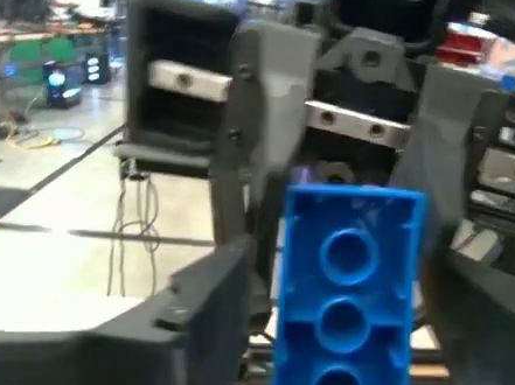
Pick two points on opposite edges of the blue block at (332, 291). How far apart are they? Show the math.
Actual span ≈ 3.0 cm
Edge pixels: (280, 288), (412, 298)
Span in the image = √((412 - 280)² + (298 - 288)²) = 132 px
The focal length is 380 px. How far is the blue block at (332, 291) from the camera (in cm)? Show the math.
Distance = focal length × actual span / span in the image = 380 × 3.0 / 132 = 8.6 cm
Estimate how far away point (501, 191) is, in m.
0.16
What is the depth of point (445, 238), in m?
0.10
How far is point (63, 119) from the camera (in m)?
4.11
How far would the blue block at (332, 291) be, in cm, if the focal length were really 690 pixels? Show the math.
Distance = focal length × actual span / span in the image = 690 × 3.0 / 132 = 15.7 cm
